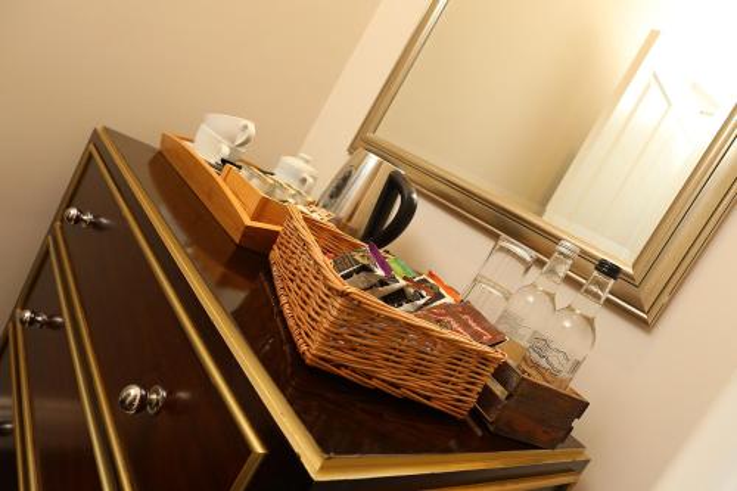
the electric kettle range from camera: 114 cm.
deeper of the wicker basket and the spot at <585, 14>: The spot at <585, 14>.
the wooden tray seen at <227, 196> z distance from camera: 99 cm.
viewer distance to the clear glass bottle seen at <569, 332>: 85 cm.
the glass tumbler seen at <498, 277> range from camera: 101 cm.
the tea bag packet seen at <463, 322> ↔ the clear glass bottle seen at <569, 332> distance: 17 cm.
